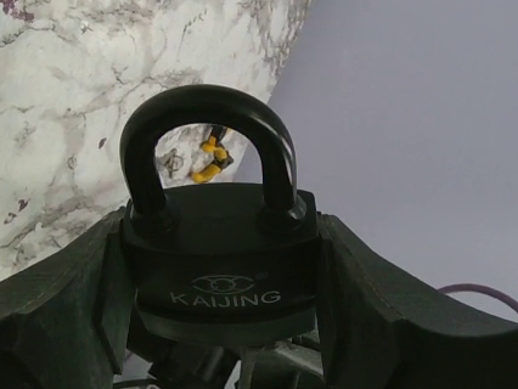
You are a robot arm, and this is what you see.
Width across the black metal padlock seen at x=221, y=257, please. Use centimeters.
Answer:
5.2 cm
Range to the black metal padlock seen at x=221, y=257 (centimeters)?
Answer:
12.2 cm
